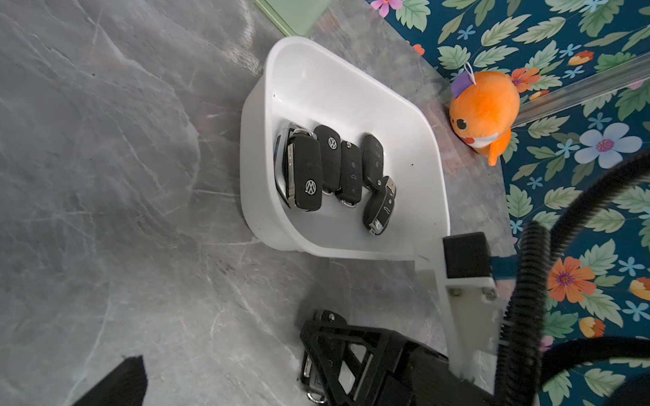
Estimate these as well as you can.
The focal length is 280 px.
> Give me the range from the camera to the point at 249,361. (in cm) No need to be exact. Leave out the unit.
20
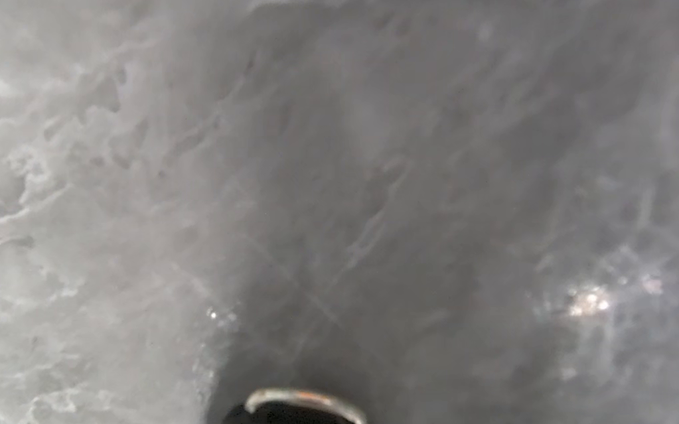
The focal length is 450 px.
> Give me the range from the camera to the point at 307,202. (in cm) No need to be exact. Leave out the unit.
8
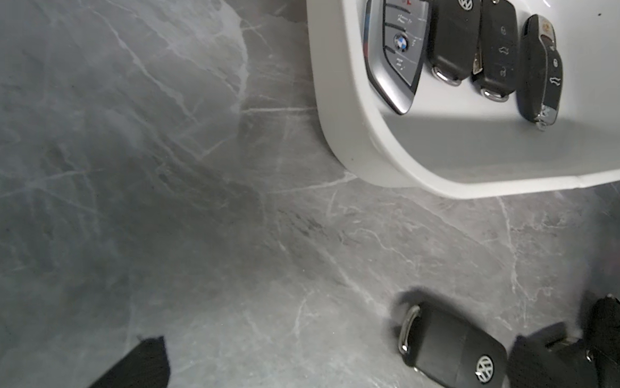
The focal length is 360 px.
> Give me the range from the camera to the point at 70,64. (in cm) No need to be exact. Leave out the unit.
15
